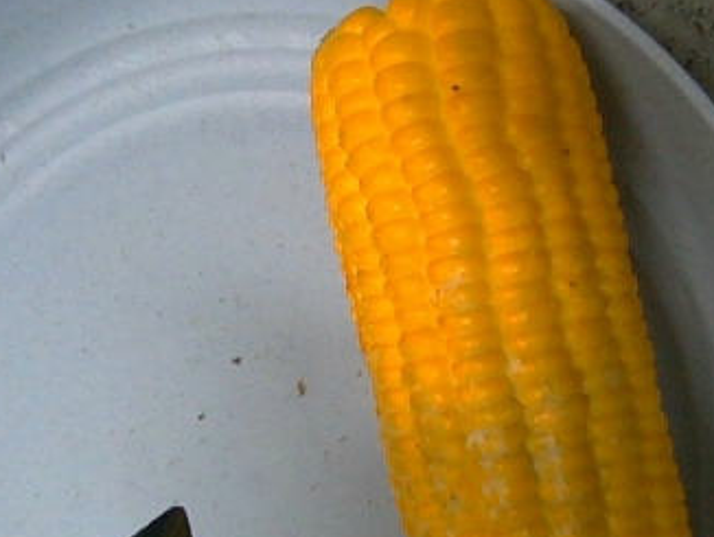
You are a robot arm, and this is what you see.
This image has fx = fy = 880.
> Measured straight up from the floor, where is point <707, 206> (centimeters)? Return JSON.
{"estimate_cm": 2.7}
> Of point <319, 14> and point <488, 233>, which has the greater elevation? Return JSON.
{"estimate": "point <488, 233>"}
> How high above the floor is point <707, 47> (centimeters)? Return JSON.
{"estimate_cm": 0.0}
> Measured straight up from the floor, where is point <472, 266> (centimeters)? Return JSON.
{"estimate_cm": 5.3}
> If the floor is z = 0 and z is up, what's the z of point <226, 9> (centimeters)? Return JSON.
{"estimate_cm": 1.7}
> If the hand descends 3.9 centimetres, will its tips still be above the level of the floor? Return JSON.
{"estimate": true}
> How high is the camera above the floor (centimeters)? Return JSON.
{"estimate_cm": 17.7}
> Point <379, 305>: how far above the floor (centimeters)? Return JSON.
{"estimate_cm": 4.5}
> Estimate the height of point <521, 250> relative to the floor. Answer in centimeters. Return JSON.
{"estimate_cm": 5.3}
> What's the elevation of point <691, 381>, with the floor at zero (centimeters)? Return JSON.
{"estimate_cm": 1.5}
